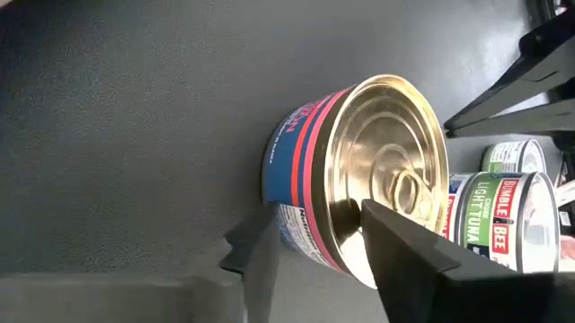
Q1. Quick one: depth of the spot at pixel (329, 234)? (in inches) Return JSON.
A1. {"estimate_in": 3.9}

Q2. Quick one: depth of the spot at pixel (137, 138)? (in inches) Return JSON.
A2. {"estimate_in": 3.9}

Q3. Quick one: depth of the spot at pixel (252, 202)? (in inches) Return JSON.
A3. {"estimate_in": 5.0}

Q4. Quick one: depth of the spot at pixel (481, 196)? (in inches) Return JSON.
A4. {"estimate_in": 6.8}

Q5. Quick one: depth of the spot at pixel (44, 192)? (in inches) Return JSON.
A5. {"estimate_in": 3.3}

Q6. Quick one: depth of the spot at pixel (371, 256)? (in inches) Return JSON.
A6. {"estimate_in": 3.7}

